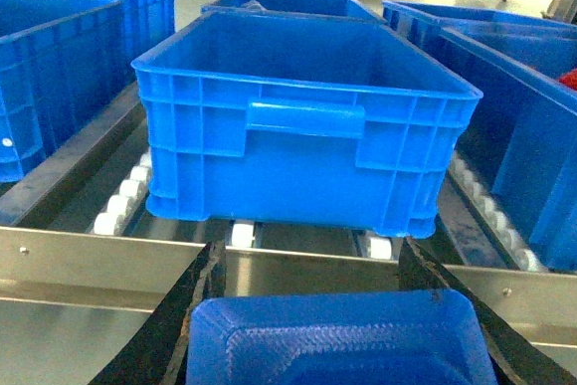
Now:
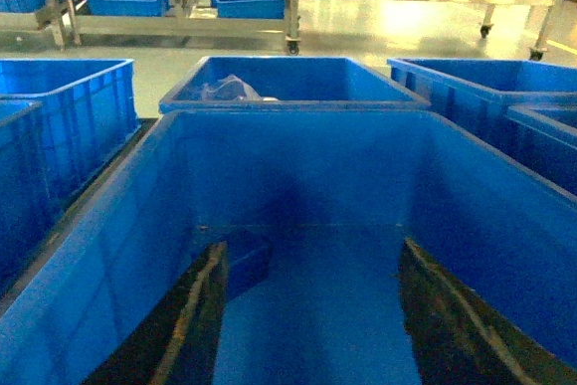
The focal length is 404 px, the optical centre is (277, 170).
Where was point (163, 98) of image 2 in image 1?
[204, 4]
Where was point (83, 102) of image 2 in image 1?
[143, 10]
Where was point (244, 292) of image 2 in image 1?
hidden
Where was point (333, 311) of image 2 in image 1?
hidden
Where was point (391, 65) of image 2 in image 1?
[383, 5]
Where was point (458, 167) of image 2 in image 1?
[388, 55]
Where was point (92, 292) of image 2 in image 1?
[175, 67]
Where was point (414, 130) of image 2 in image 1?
[372, 37]
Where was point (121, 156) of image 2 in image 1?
hidden
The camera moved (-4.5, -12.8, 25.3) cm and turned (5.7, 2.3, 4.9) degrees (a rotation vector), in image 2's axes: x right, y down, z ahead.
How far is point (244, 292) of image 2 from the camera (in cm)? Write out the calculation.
Same point in image 1: hidden, so can't triangulate
Depth ≈ 41.1 cm
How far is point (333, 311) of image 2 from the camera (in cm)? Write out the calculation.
Same point in image 1: hidden, so can't triangulate
Depth ≈ 38.9 cm
